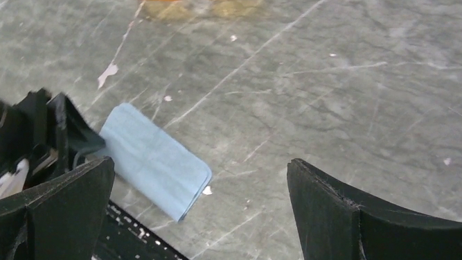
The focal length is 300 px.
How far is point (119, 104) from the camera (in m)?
0.344
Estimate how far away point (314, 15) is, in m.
0.290
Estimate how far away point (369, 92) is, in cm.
27.4
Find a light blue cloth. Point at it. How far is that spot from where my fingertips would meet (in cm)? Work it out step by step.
Where the fingertips would meet: pixel (200, 163), depth ~ 14.9 cm
Light blue cloth: pixel (158, 166), depth ~ 32.6 cm
Ahead = object depth - fingertip depth = 32.6 - 14.9 = 17.7 cm
Right of the fingertips ~ -5.2 cm
Down from the fingertips ~ 2.6 cm
Distance = sqrt(ahead**2 + right**2 + down**2) = sqrt(17.7**2 + (-5.2)**2 + 2.6**2) = 18.6 cm
